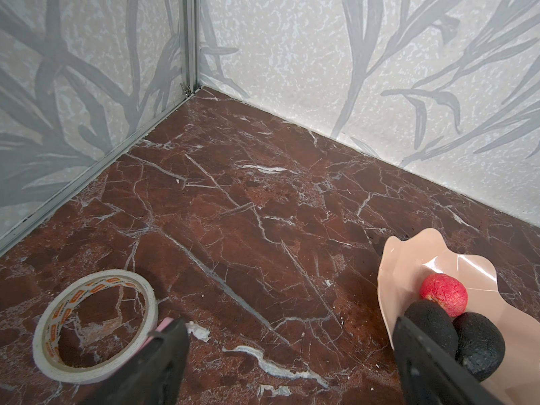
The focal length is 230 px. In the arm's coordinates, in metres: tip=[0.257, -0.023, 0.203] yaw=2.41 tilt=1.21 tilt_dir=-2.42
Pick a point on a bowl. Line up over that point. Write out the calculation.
Bowl: at (420, 256)
Going straight down, the gripper lands at: (231, 383)
Error right in the picture ≈ 0.275 m
Error up in the picture ≈ 0.155 m
Picture right, in the arm's axes = (cos(yaw), sin(yaw)) = (cos(2.41), sin(2.41)) = (-0.744, 0.668)
Picture up, in the arm's axes = (-sin(yaw), cos(yaw)) = (-0.668, -0.744)
Move = error right × picture right + error up × picture up = 0.275 × (-0.744, 0.668) + 0.155 × (-0.668, -0.744) = (-0.308, 0.068) m
Target = tip + move = (0.257, -0.023) + (-0.308, 0.068) = (-0.051, 0.045) m
Distance to move = √((-0.308)² + 0.068²) = 0.315 m
Already lined up (within 0.02 m)? 0.315 ≥ 0.02, so no
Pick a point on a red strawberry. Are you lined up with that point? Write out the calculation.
Red strawberry: at (442, 289)
Going straight down, the gripper lands at: (231, 383)
Error right in the picture ≈ 0.269 m
Error up in the picture ≈ 0.097 m
Picture right, in the arm's axes = (cos(yaw), sin(yaw)) = (cos(2.41), sin(2.41)) = (-0.744, 0.668)
Picture up, in the arm's axes = (-sin(yaw), cos(yaw)) = (-0.668, -0.744)
Move = error right × picture right + error up × picture up = 0.269 × (-0.744, 0.668) + 0.097 × (-0.668, -0.744) = (-0.265, 0.108) m
Target = tip + move = (0.257, -0.023) + (-0.265, 0.108) = (-0.008, 0.085) m
Distance to move = √((-0.265)² + 0.108²) = 0.286 m
Lined up (within 0.02 m)? 0.286 ≥ 0.02, so no
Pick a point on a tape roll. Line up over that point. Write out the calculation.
Tape roll: at (107, 279)
Going straight down, the gripper lands at: (231, 383)
Error right in the picture ≈ -0.146 m
Error up in the picture ≈ 0.080 m
Picture right, in the arm's axes = (cos(yaw), sin(yaw)) = (cos(2.41), sin(2.41)) = (-0.744, 0.668)
Picture up, in the arm's axes = (-sin(yaw), cos(yaw)) = (-0.668, -0.744)
Move = error right × picture right + error up × picture up = -0.146 × (-0.744, 0.668) + 0.080 × (-0.668, -0.744) = (0.055, -0.157) m
Target = tip + move = (0.257, -0.023) + (0.055, -0.157) = (0.312, -0.180) m
Distance to move = √(0.055² + (-0.157)²) = 0.166 m
Already lined up (within 0.02 m)? 0.166 ≥ 0.02, so no
